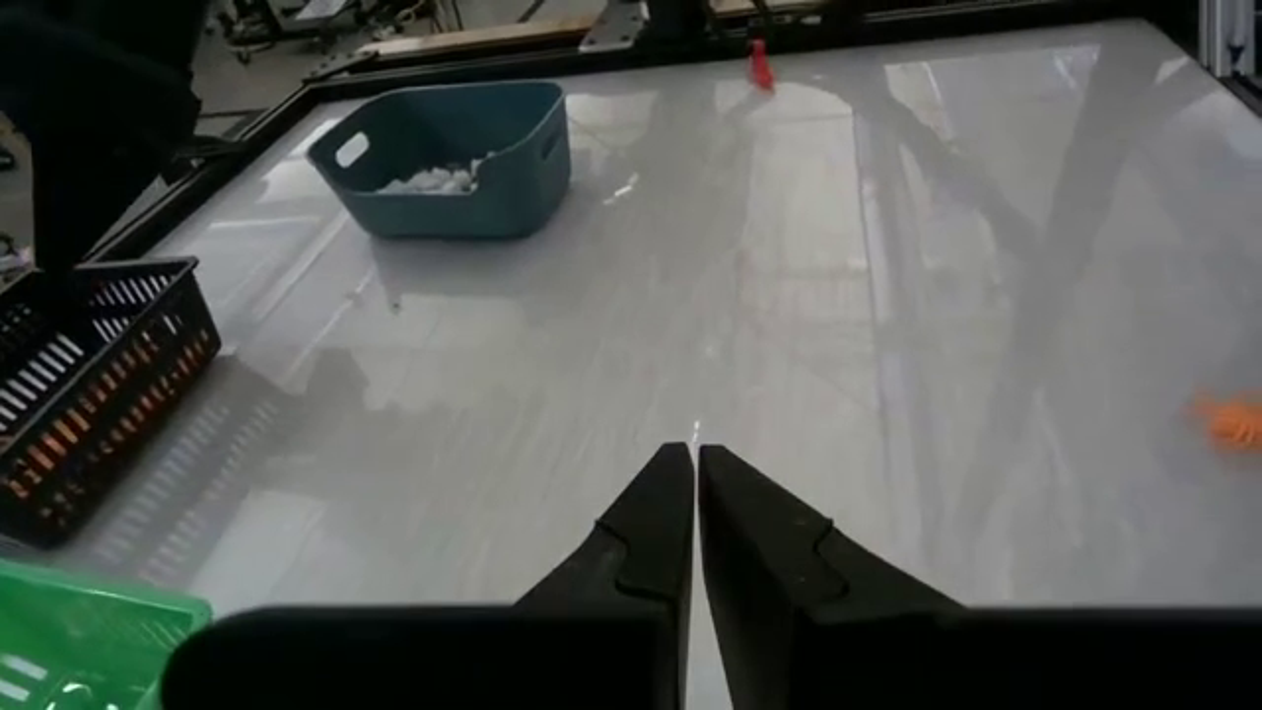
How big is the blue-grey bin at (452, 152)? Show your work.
Actual size ≈ 15.2 cm
Edges: (319, 174), (569, 155)
Apparent size = √((569 − 319)² + (174 − 155)²) = 251 px
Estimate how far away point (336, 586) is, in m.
0.236
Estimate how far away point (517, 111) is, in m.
0.418
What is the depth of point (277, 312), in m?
0.373
